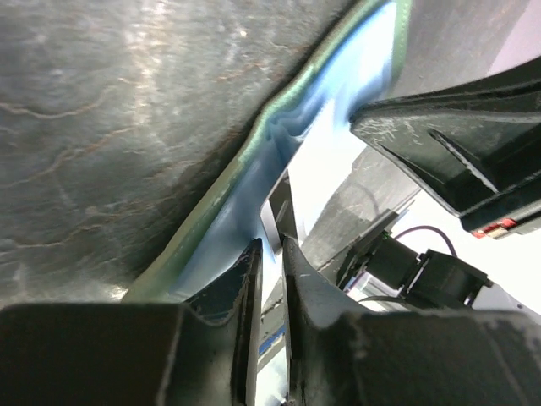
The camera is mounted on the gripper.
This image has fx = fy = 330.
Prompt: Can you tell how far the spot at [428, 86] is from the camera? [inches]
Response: 11.3 in.

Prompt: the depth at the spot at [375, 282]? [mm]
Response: 464 mm.

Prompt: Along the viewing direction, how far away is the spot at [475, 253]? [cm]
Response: 70.6 cm.

